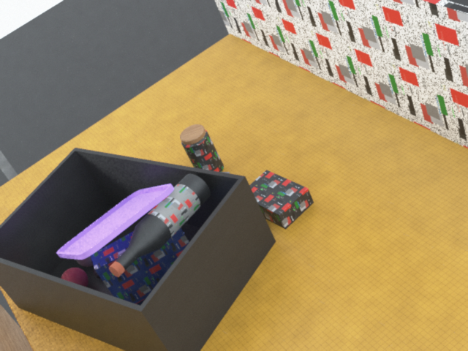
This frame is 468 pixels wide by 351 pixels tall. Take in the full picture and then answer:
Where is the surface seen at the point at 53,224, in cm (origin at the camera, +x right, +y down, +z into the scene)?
(-48.9, 13.4, 206.0)

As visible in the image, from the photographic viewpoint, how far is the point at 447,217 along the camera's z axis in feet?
5.618

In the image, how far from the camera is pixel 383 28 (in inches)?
72.69

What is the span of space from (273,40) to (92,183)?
0.764 m

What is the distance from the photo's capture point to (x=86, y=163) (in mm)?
2099

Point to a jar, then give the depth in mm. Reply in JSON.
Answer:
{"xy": [200, 148], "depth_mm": 2064}

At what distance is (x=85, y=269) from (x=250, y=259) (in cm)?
50.6

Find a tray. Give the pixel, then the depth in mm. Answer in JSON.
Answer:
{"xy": [114, 221], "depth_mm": 1845}

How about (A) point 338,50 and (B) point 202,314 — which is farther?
(A) point 338,50

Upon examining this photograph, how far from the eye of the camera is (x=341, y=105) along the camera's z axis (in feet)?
7.136

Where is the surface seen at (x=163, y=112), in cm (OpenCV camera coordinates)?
(-23.3, -20.9, 250.7)

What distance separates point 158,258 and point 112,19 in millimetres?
4017

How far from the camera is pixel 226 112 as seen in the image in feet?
7.762

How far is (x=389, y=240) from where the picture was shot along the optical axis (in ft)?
5.651

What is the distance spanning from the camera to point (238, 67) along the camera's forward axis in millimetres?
2547

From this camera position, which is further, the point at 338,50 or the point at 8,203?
the point at 8,203

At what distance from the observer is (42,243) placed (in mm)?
2038

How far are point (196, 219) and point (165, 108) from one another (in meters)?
0.652
